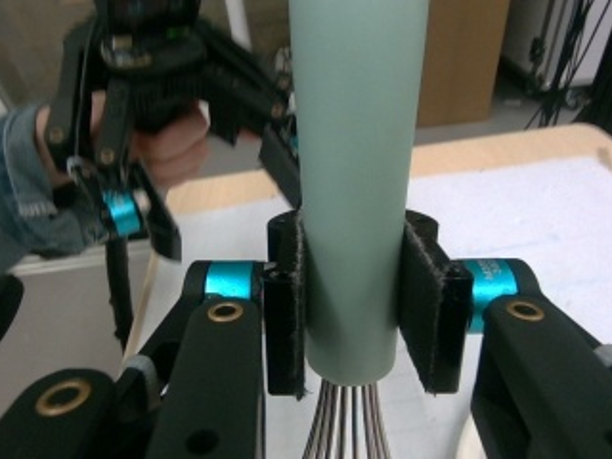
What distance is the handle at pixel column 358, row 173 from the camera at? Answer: 8.0 cm
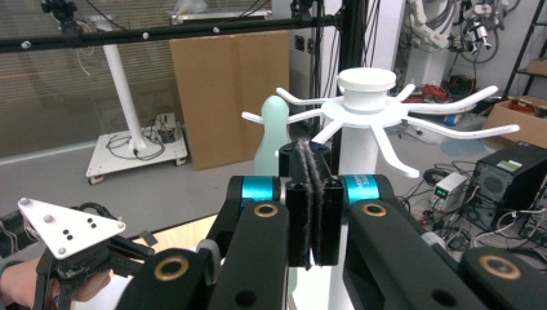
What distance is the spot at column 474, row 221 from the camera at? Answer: 147.7 cm
